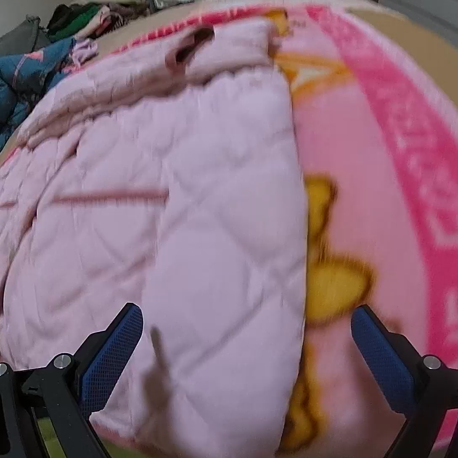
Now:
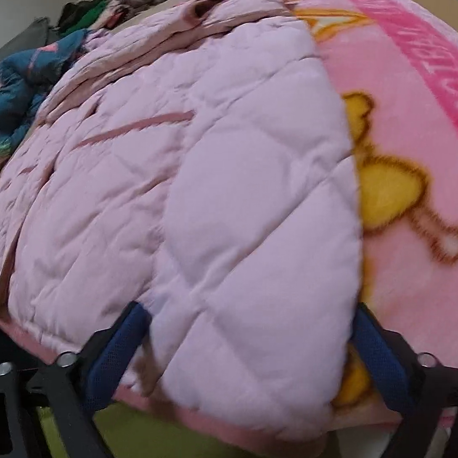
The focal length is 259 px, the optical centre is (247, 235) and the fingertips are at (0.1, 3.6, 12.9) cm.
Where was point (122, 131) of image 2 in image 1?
[101, 197]
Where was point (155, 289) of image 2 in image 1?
[138, 365]
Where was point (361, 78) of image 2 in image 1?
[329, 157]
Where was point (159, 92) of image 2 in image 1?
[137, 152]
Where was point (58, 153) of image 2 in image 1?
[39, 198]
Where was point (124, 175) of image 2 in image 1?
[104, 255]
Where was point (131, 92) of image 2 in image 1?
[110, 143]
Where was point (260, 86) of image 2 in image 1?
[231, 175]
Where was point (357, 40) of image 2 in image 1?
[333, 103]
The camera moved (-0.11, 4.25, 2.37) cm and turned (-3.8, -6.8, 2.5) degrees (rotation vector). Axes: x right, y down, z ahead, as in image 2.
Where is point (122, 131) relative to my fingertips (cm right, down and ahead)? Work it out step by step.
Match in image 1: (101, 197)
Lens distortion: too large to triangulate
Depth by eye ~ 17.2 cm
Right of the camera ~ -9.6 cm
Down from the camera ~ -8.1 cm
Offset = (right, down, depth) - fingertips = (-9.6, -8.1, 17.2) - (0.1, 3.6, 12.9) = (-9.7, -11.7, 4.3) cm
Between the fingers? no
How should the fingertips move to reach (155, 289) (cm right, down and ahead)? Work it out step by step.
Match in image 1: (138, 365)
Lens distortion: too large to triangulate
Depth by eye ~ 11.2 cm
Right of the camera ~ -4.2 cm
Down from the camera ~ 2.5 cm
Offset = (right, down, depth) - fingertips = (-4.2, 2.5, 11.2) - (0.1, 3.6, 12.9) = (-4.3, -1.1, -1.7) cm
Between the fingers? maybe
